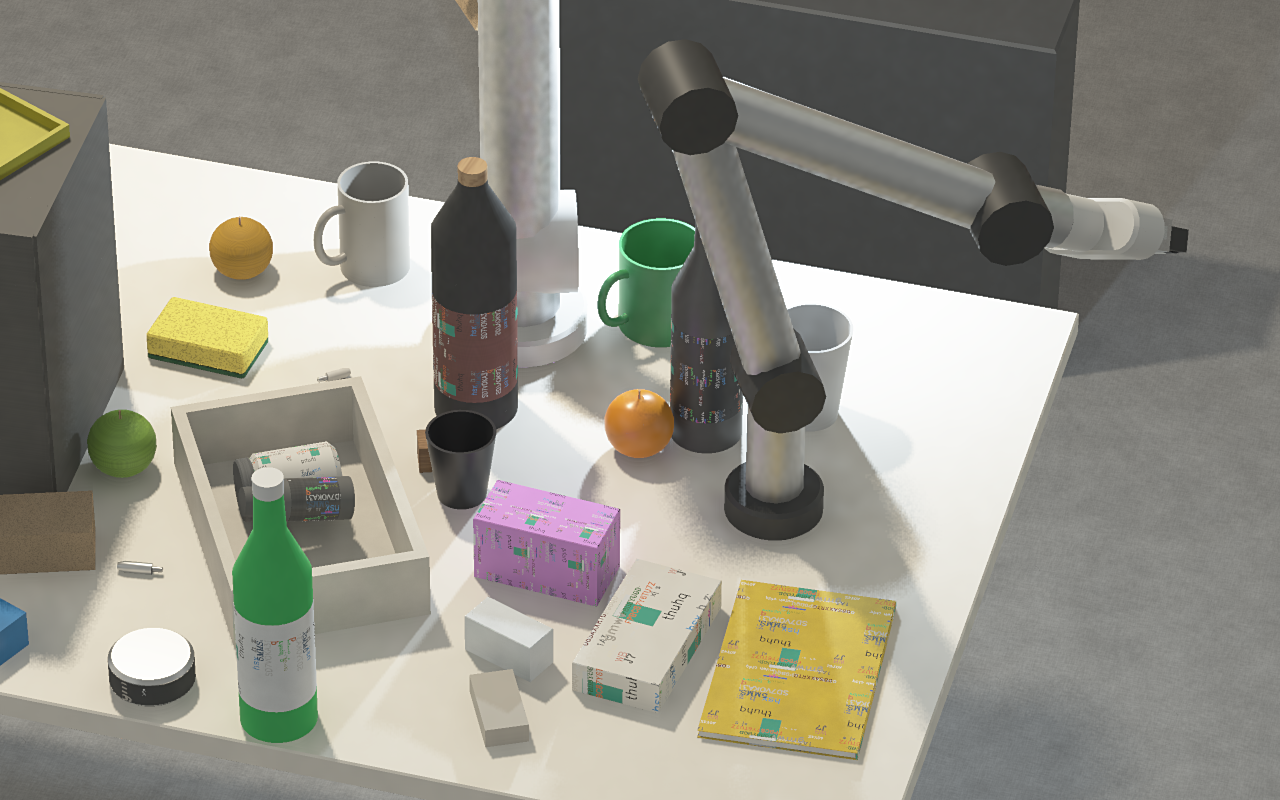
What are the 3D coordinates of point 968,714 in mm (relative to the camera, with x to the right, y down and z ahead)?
(398, 381, 6302)

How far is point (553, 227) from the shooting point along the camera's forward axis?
543.3 cm

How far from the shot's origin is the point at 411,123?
7.266 metres

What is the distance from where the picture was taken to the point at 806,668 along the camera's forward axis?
201.28 inches

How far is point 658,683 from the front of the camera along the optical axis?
505.2 cm

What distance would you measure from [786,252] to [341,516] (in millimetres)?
1674

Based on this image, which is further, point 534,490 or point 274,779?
point 274,779

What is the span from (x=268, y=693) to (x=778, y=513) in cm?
58.8

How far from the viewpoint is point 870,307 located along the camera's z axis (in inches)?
220.09

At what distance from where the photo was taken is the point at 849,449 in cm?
539.8

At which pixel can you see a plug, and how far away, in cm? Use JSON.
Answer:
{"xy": [138, 567], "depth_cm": 522.5}

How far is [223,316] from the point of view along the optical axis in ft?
18.094

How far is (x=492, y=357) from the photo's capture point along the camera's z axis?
5359 millimetres

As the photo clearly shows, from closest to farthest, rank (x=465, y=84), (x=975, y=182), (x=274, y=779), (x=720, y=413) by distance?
(x=975, y=182) < (x=720, y=413) < (x=274, y=779) < (x=465, y=84)

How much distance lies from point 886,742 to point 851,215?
1.787 meters

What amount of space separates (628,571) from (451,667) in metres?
0.207

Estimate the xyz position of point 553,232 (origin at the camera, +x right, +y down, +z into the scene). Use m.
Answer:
(-0.090, -0.175, 5.432)

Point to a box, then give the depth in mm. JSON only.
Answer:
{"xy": [646, 635], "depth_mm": 5108}

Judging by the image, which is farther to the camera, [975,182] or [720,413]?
[720,413]
